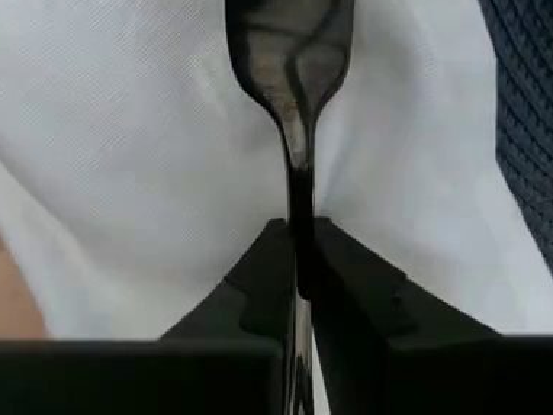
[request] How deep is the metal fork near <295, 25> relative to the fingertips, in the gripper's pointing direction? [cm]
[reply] Close to 1.7 centimetres.
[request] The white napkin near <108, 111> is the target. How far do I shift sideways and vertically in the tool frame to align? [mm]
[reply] The sideways and vertical offset from the gripper's axis to the white napkin near <108, 111> is 49 millimetres left and 25 millimetres up.
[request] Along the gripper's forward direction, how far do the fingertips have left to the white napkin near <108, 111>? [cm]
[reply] The white napkin near <108, 111> is 2.3 centimetres ahead.
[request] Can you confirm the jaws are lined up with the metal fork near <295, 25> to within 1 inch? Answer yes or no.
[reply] no
